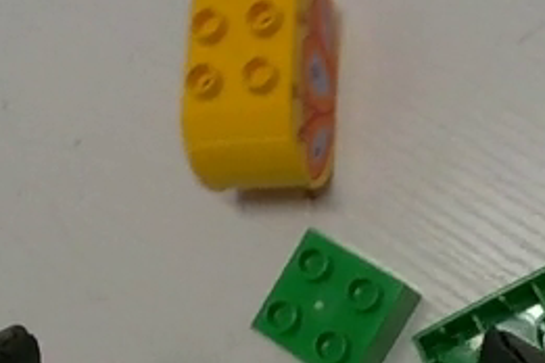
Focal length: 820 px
To get to the green brick at (337, 309), what vertical direction in the photo does the yellow brick at (262, 59) need to move in?
down
The green brick at (337, 309) narrower than 2 cm?
nope
